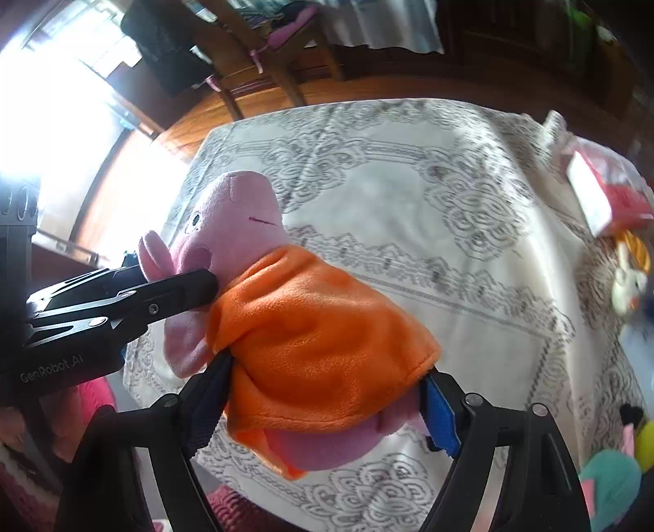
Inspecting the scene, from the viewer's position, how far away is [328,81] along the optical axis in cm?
104.9

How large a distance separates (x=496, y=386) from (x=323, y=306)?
18.8cm

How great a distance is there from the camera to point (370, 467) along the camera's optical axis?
18.6 centimetres

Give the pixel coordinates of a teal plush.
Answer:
(609, 487)

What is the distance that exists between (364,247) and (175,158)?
1.827 metres

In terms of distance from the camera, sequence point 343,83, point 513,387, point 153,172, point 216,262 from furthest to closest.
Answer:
1. point 153,172
2. point 343,83
3. point 513,387
4. point 216,262

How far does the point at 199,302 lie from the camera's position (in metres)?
0.116

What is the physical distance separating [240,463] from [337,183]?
0.356 metres

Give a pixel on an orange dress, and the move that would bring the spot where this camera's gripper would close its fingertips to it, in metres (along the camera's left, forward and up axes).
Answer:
(311, 327), offset (0.005, -0.037, 0.019)

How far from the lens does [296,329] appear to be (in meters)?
0.093

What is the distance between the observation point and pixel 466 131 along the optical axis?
23.0 cm

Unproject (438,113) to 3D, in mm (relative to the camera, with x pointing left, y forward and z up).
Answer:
(-154, 253, 219)

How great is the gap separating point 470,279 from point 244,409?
209mm

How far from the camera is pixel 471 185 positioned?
22.0cm

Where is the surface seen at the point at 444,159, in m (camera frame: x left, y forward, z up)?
(-0.138, 0.238, 0.136)

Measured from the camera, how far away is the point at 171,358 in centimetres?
11.6

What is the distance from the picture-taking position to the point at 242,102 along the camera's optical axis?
51.95 inches

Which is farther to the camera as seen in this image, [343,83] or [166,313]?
[343,83]

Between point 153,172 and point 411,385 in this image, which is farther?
point 153,172
